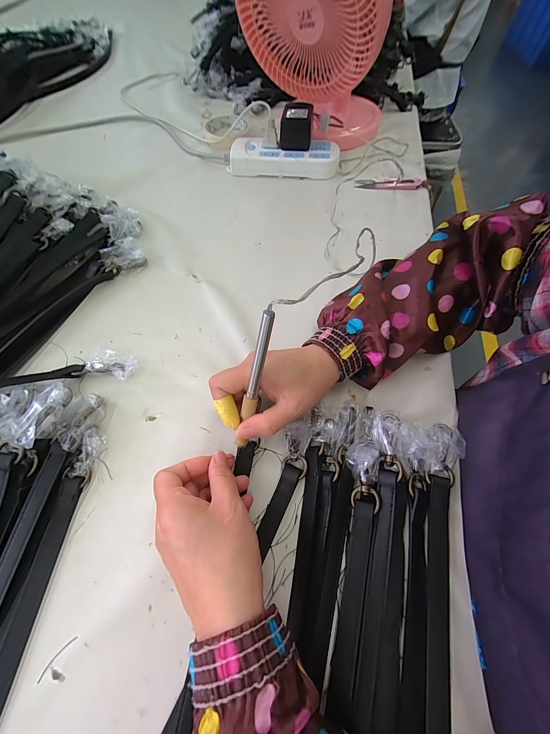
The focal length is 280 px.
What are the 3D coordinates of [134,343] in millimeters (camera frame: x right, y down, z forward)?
(-163, -27, 325)

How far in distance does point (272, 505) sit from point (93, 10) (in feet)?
4.879

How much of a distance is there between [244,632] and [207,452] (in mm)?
142

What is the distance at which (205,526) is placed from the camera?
18.0 centimetres

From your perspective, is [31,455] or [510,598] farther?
[31,455]

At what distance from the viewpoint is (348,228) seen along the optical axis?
0.414 m

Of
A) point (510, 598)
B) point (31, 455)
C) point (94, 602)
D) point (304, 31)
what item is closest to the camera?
point (510, 598)

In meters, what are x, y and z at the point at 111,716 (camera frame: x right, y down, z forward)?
(-0.109, 0.232, 0.185)

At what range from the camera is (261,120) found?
0.577 m

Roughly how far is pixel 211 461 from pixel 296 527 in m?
0.091

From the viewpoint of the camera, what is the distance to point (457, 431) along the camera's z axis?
25.3 centimetres

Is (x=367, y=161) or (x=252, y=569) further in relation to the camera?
(x=367, y=161)

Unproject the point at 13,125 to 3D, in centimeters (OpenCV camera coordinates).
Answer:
(-52.5, -48.4, 56.0)

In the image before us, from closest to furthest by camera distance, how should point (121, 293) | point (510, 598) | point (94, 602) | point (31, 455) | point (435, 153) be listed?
point (510, 598)
point (94, 602)
point (31, 455)
point (121, 293)
point (435, 153)

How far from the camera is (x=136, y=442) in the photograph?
27.1 cm

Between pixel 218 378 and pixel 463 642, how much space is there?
260 millimetres

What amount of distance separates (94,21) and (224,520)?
143.4 centimetres

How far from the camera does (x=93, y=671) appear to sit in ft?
0.641

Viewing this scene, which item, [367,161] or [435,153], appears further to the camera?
[435,153]

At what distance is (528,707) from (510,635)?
28 mm

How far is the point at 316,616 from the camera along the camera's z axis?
0.684 ft

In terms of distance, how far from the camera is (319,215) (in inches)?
17.24

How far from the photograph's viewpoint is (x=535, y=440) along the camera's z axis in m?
0.184
